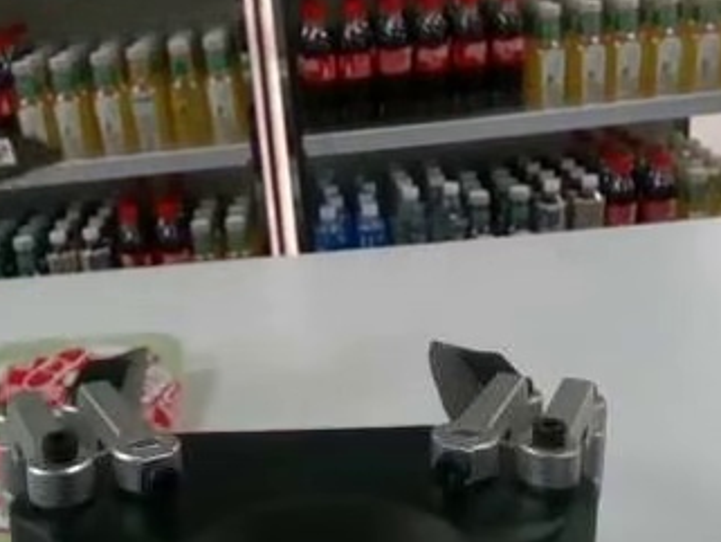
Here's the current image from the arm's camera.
Question: Would you say point (344, 68) sits under 2 metres away from the camera? Return JSON.
Answer: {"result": true}

Question: which one is more distant point (261, 282) or point (697, 64)
Return JSON.
Answer: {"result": "point (697, 64)"}

Question: What distance separates point (672, 167) from the camera (meters)? Return JSON.
Answer: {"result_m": 1.49}

